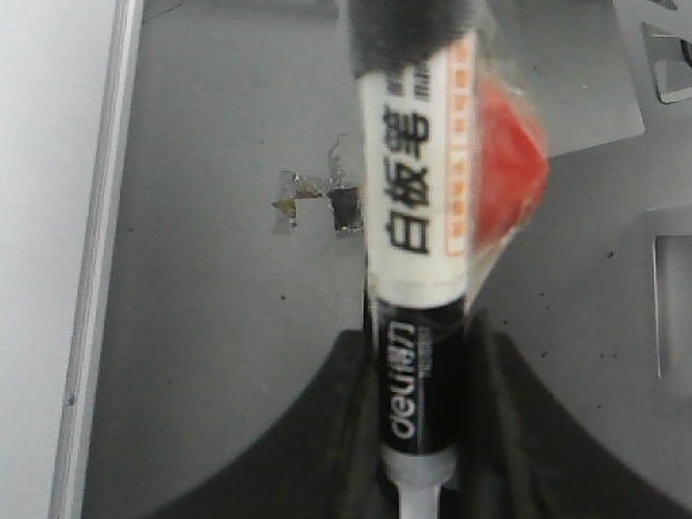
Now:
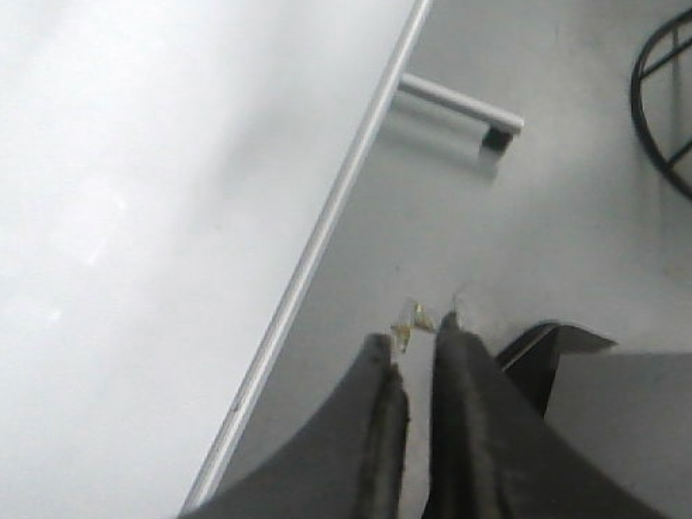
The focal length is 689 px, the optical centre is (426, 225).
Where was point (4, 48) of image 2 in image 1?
out of view
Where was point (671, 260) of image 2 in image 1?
[536, 54]
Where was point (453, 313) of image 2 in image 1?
[340, 175]
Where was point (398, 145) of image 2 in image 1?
[217, 8]
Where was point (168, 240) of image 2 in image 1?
out of view
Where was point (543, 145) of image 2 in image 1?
out of view
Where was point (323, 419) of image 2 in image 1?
on the gripper
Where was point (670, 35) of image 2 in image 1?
out of view
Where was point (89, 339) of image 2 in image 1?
out of view
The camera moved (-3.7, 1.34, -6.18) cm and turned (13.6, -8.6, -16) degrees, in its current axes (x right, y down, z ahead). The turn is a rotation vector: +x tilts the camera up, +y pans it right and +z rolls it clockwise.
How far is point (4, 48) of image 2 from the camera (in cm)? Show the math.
Match in image 1: out of view, so can't triangulate
Depth by eye ≈ 27.5 cm
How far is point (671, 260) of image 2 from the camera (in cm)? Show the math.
Match in image 1: (536, 54)
Lens distortion: small
Without the rotation = (536, 54) rotated by (-13.6, 8.6, 16) degrees = (662, 268)
Disparity in x = 662 - 671 = -9 px, too small to triangulate
Depth by eye ≈ 134.3 cm
